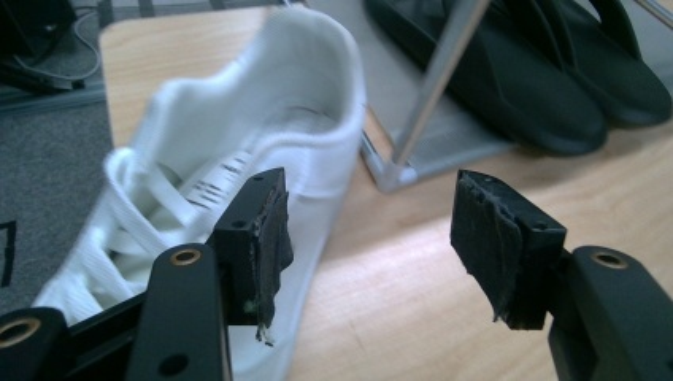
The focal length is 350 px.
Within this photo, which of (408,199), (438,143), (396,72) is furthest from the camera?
(396,72)

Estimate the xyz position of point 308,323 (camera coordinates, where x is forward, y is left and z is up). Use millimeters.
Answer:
(192, 16, -74)

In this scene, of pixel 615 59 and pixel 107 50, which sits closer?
pixel 107 50

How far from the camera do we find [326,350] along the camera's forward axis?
186mm

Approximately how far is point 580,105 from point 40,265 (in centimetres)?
104.7

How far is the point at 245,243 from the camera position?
7.3cm

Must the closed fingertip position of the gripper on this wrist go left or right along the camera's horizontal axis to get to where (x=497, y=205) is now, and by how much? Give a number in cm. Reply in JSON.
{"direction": "right", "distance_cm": 2.9}

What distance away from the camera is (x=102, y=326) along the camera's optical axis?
0.209 ft

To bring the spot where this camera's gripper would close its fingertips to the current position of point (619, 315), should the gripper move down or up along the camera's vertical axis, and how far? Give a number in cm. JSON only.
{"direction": "down", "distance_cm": 1.8}

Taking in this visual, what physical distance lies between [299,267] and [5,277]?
93.0 cm

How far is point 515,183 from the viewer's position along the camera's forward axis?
0.874 ft

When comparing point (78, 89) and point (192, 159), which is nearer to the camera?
point (192, 159)

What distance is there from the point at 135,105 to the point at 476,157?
0.257 metres

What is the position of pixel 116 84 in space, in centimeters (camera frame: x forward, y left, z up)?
(25.6, 16.5, 7.9)

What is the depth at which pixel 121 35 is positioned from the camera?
28.1 centimetres

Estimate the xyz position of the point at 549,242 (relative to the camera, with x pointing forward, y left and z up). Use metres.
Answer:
(0.071, -0.044, -0.011)

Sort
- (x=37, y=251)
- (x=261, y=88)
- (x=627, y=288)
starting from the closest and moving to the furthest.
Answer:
(x=627, y=288)
(x=261, y=88)
(x=37, y=251)

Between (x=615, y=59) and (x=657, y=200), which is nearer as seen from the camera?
(x=657, y=200)

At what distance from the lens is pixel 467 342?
20.0 centimetres

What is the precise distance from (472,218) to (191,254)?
0.072 meters

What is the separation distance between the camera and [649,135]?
321 millimetres

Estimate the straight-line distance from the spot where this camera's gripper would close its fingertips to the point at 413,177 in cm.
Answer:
13.7

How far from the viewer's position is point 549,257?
7.3 cm

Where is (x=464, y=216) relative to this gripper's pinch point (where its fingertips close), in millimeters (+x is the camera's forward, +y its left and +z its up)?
(-10, -28, -6)

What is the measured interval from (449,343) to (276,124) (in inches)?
6.87

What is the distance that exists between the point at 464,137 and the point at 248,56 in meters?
0.171

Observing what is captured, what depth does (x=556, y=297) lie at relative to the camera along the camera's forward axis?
0.238 ft
